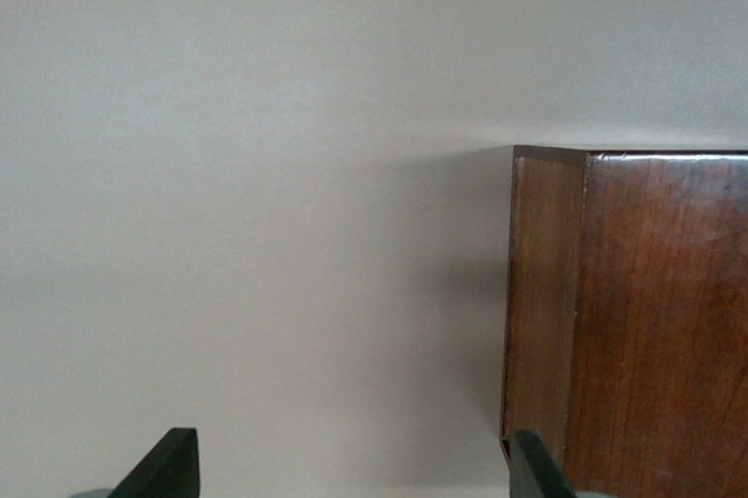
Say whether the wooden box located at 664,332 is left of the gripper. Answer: No
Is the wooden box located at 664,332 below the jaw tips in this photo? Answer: No
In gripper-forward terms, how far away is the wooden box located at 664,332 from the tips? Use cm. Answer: 22 cm
